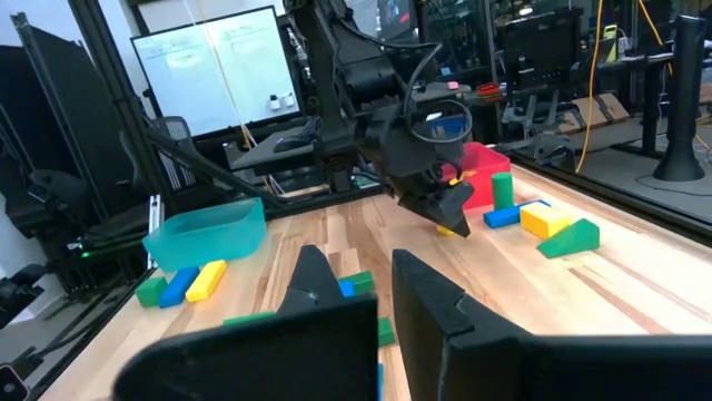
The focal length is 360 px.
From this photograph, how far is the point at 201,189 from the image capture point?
2.60 m

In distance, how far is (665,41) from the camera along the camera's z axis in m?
2.45

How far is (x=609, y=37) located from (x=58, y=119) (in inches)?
143.29

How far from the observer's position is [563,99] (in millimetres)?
3239

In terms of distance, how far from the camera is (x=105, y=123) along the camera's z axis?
261.6cm

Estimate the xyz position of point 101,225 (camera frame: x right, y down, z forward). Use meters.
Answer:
(-1.452, 0.135, 1.990)

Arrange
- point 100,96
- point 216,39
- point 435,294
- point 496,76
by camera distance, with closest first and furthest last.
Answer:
1. point 435,294
2. point 100,96
3. point 216,39
4. point 496,76

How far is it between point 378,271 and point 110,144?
279.9cm

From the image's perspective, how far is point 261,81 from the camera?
3135mm

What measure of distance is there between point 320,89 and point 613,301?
54.0cm

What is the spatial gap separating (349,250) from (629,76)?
4.11 meters

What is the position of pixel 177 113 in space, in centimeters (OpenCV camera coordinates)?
(-163.1, -77.4, 315.7)

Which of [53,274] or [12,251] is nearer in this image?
[12,251]

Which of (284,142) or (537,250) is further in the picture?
(284,142)

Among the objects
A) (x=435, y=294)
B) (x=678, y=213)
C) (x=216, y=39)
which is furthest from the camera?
(x=216, y=39)

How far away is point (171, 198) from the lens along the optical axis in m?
0.74

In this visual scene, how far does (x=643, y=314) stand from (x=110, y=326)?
0.62 m

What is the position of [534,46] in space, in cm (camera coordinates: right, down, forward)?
(99.6, -89.9, 208.3)

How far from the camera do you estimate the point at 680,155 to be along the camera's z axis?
2.34m

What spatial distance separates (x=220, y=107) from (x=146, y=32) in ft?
3.27

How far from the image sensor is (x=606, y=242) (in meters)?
0.42

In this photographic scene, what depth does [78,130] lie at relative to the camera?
7.500 ft

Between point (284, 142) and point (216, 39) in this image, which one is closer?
point (284, 142)
